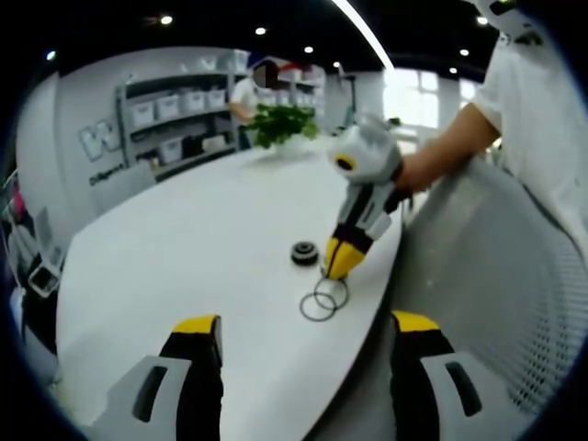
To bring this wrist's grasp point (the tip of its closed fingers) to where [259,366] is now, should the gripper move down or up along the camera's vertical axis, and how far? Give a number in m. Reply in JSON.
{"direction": "down", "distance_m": 0.088}

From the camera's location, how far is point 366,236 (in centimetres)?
21.0

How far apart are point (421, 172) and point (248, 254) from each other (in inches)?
11.84

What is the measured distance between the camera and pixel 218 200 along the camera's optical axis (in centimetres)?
55.1

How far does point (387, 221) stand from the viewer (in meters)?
0.203

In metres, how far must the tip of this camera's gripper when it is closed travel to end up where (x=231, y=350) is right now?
0.130

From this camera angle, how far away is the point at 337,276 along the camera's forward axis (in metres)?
0.225

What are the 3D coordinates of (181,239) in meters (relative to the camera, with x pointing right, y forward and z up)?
(-0.268, 0.380, -0.030)

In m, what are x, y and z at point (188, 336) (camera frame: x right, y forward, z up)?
(-0.056, 0.075, -0.056)

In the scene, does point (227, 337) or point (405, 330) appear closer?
point (405, 330)

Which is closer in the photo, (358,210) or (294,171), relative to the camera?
(358,210)

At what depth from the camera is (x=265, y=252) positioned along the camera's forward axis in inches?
12.91

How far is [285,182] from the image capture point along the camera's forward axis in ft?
2.088

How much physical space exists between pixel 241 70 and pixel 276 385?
3119 mm

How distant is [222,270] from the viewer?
0.958 feet

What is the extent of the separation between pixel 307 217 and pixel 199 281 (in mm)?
254

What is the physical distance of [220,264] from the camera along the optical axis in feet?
1.005

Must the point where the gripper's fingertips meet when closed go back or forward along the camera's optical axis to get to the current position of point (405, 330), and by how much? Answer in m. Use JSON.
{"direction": "back", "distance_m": 0.034}

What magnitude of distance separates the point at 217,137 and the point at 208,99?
0.601m

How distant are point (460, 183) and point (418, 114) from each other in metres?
4.864

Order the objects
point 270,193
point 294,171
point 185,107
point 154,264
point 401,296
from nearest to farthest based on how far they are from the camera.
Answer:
point 401,296, point 154,264, point 270,193, point 294,171, point 185,107

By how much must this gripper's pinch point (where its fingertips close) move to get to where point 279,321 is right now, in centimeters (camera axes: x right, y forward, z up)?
(-2.8, 9.7, -5.5)

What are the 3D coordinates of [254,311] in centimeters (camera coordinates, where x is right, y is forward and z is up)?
(-5.9, 22.5, -10.9)

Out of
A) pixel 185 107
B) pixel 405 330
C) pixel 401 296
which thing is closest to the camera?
pixel 405 330

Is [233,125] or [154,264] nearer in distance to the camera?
[154,264]

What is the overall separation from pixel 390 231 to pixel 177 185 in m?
0.910

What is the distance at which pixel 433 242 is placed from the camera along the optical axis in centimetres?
25.4
